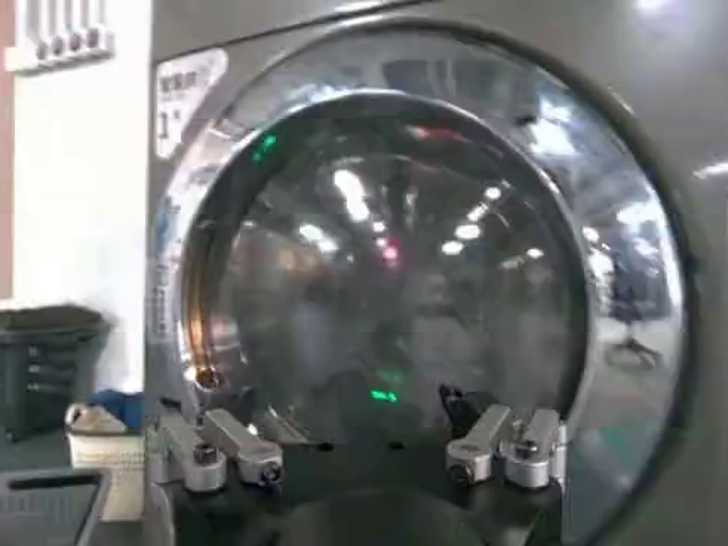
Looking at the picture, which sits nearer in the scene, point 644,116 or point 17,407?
point 644,116

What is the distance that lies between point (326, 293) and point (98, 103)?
1.68 m

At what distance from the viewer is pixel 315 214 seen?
549 millimetres

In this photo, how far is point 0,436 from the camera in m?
1.60

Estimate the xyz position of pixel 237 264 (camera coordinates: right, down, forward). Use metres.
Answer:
(-0.153, -0.010, 0.584)

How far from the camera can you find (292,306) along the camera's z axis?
56.9 centimetres

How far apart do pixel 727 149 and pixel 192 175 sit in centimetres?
52.3

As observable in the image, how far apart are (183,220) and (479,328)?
1.151ft

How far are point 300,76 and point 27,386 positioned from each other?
1.61 meters

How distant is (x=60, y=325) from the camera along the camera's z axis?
1.60 m

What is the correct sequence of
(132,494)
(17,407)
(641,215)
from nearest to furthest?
(641,215) < (132,494) < (17,407)

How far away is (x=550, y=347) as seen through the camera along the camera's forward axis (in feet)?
1.57

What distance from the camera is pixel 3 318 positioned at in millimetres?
1508

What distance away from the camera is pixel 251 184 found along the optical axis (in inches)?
21.92

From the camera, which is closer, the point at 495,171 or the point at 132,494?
the point at 495,171

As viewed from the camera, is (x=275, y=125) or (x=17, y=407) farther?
(x=17, y=407)

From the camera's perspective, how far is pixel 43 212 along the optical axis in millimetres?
1896

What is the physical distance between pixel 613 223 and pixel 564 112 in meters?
0.11

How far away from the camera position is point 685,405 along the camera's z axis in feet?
1.47

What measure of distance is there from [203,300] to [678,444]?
51.0 centimetres

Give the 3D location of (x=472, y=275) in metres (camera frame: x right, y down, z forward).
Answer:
(0.108, 0.002, 0.505)

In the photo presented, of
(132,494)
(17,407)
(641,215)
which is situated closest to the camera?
(641,215)

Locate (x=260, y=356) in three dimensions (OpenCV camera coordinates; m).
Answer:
(-0.127, 0.101, 0.586)
